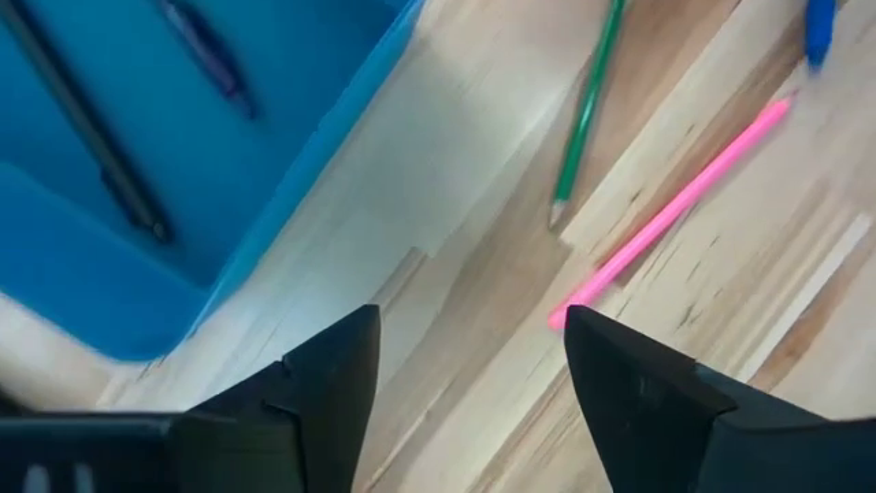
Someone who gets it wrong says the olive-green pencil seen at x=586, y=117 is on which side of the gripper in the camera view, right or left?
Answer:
left
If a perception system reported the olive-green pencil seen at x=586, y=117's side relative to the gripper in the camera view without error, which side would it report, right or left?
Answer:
right
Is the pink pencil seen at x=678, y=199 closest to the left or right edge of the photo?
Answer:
right
